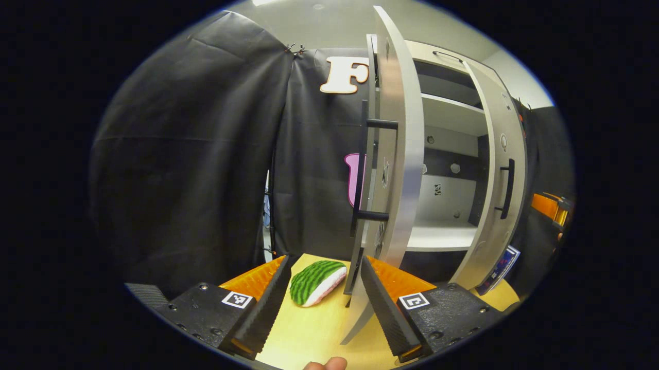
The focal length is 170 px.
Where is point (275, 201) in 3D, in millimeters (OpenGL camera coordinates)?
(-265, -73, -767)

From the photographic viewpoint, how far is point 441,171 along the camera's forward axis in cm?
56.2

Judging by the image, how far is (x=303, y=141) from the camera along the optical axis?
0.743 m

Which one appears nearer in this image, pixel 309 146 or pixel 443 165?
pixel 443 165

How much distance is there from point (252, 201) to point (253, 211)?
0.053 m

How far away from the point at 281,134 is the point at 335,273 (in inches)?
28.10

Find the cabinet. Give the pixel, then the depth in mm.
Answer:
(448, 134), 528 mm

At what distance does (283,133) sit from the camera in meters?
0.707

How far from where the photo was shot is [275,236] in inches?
32.40

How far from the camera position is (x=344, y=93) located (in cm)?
65.5

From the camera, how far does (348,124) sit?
68.2 cm

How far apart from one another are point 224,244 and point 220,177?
10.92 inches

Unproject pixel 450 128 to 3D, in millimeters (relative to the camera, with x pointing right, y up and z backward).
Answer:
(493, 275, -496)

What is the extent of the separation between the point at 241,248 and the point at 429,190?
0.827 meters

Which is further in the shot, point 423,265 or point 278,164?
point 278,164

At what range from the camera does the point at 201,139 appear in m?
0.358

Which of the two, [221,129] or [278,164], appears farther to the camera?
[278,164]

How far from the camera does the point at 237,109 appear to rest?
453mm
